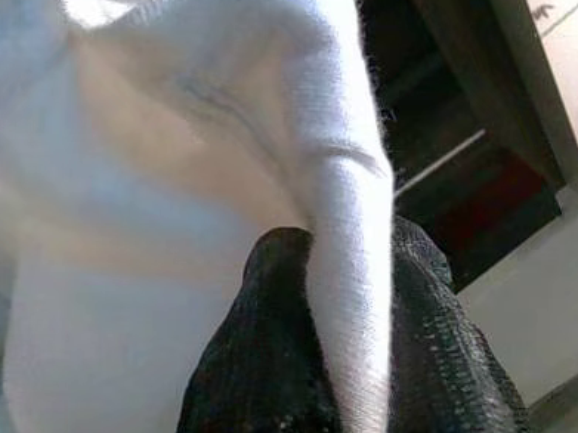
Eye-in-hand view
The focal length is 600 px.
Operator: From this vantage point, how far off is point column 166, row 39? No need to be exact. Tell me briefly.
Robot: Close to 8 cm.
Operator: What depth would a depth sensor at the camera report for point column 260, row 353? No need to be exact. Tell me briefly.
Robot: It's about 6 cm away.
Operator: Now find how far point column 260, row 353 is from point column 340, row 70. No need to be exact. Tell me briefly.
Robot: Looks like 3 cm.
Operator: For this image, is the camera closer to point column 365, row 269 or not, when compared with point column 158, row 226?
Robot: yes
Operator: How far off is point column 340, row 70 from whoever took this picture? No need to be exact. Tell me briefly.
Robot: Looks like 7 cm.
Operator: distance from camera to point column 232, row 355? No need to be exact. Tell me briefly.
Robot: 6 cm or so.
